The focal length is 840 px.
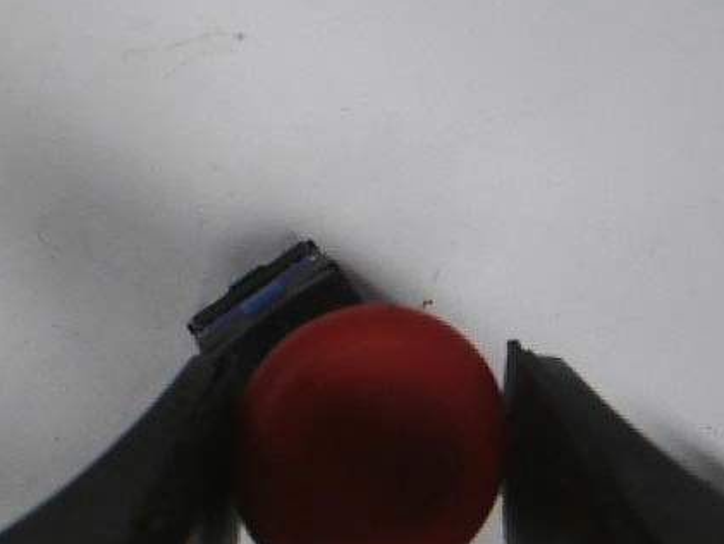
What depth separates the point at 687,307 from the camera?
0.204 m

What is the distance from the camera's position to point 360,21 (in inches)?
7.02

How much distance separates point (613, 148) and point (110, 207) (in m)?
0.113

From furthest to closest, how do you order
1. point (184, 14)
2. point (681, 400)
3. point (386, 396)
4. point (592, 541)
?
1. point (681, 400)
2. point (184, 14)
3. point (386, 396)
4. point (592, 541)

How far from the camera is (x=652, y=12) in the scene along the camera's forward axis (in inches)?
7.62

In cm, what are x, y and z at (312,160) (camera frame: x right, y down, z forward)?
(-1.1, -2.4, 18.0)

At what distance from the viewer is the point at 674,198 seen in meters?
0.201

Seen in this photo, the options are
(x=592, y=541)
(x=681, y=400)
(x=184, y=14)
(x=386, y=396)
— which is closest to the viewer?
(x=592, y=541)

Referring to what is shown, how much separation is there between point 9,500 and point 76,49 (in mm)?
91

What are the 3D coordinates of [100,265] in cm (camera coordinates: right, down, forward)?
(-5.3, -0.1, 17.2)

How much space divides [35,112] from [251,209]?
0.046 metres

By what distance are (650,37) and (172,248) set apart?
0.391 ft

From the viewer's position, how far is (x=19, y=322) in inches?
6.70

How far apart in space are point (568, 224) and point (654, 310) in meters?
0.031

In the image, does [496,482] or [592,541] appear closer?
[592,541]

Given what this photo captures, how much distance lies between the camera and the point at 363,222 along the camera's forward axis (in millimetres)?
184

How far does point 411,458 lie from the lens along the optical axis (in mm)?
111

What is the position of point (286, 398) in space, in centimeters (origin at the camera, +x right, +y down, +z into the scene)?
(-1.0, 1.6, 10.8)

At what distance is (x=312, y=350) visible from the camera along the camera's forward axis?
11.0 centimetres

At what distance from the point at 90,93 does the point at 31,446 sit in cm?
7.2

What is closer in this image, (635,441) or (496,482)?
(635,441)

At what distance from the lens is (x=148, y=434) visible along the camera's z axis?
0.097m
